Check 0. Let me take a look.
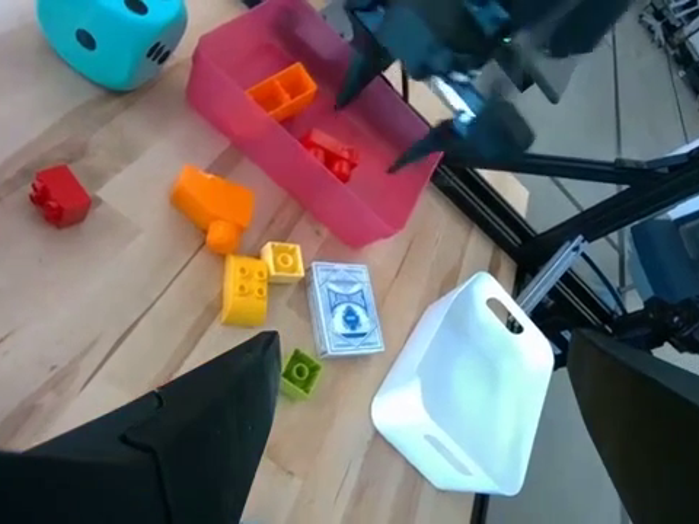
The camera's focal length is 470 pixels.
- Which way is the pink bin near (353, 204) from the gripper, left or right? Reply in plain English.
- Compared with the jaws, the pink bin near (353, 204) is off to the left.
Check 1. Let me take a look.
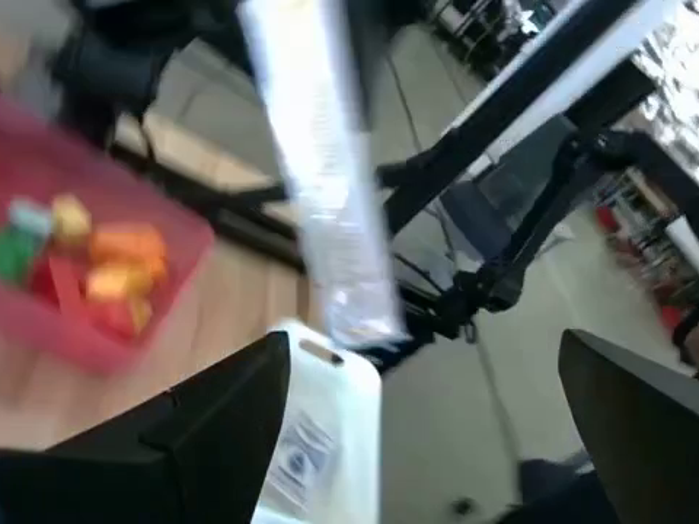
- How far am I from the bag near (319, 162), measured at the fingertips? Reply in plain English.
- The distance separating the bag near (319, 162) from the fingertips is 5.2 centimetres.
